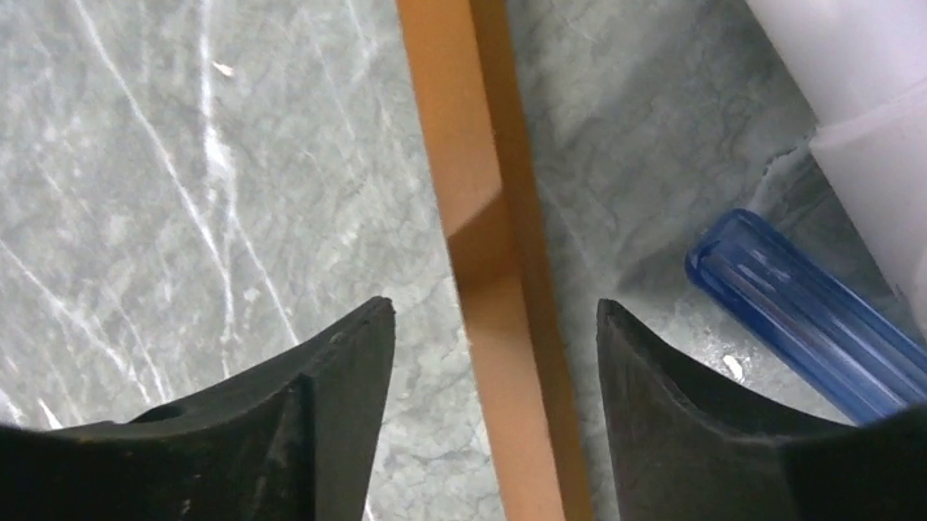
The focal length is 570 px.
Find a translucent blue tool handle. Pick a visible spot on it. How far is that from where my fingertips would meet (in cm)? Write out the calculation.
Where the fingertips would meet: at (493, 311), depth ≈ 14.9 cm
Translucent blue tool handle: at (875, 373), depth ≈ 12.4 cm
Forward = object depth - fingertip depth = 12.4 - 14.9 = -2.5 cm
Right of the fingertips ≈ 8.5 cm
Down from the fingertips ≈ 1.1 cm
Total distance = √(forward² + right² + down²) = √((-2.5)² + 8.5² + 1.1²) = 8.9 cm
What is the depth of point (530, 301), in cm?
14.5
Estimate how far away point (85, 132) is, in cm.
22.8
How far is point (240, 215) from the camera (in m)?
0.208
